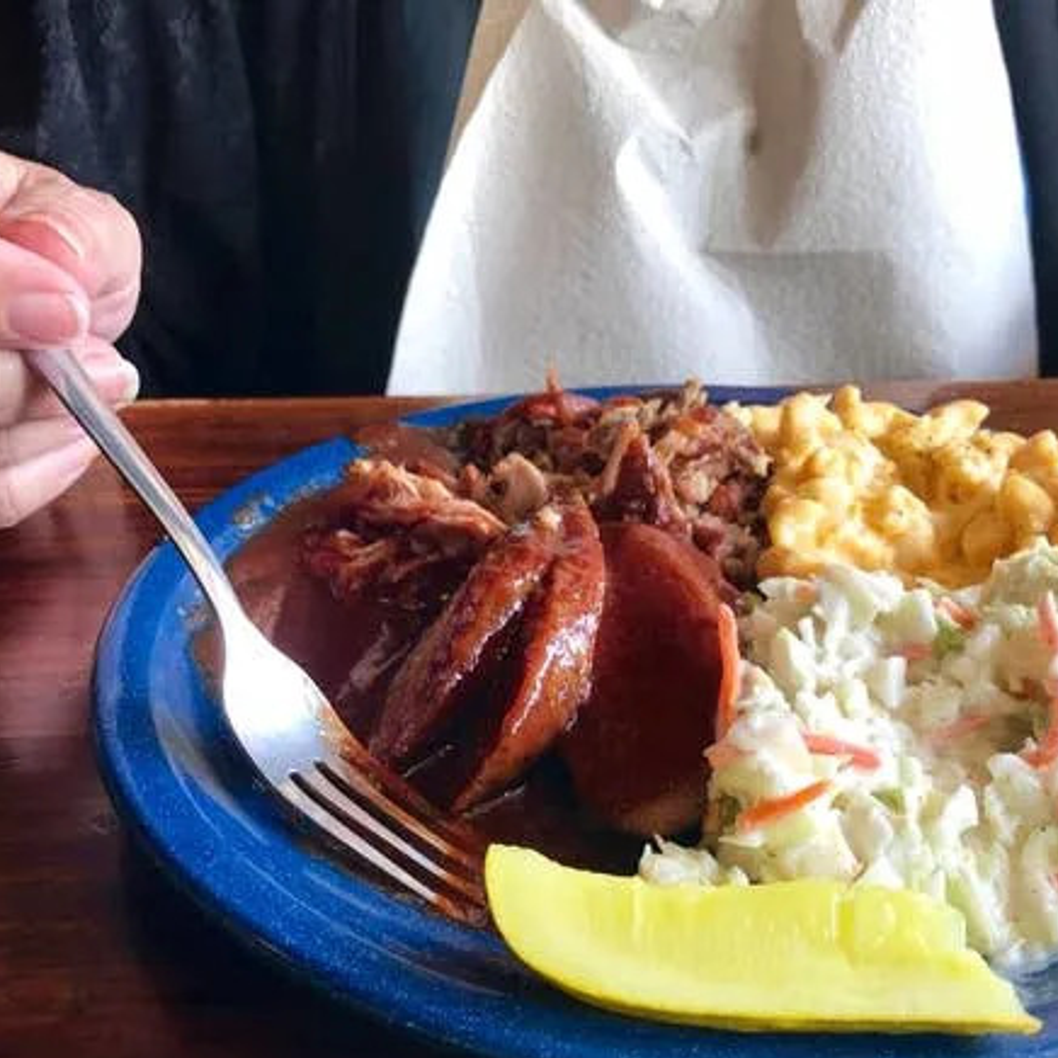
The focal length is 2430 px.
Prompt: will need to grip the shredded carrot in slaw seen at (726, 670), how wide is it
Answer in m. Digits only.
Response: 0.004

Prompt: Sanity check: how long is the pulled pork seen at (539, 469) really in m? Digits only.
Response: 0.104

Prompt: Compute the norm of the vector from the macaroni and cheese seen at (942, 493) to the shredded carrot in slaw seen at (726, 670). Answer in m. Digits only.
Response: 0.120

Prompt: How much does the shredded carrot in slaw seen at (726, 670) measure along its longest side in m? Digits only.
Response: 0.024

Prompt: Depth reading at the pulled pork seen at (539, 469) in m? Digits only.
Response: 0.559

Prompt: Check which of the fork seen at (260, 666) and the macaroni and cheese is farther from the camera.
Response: macaroni and cheese

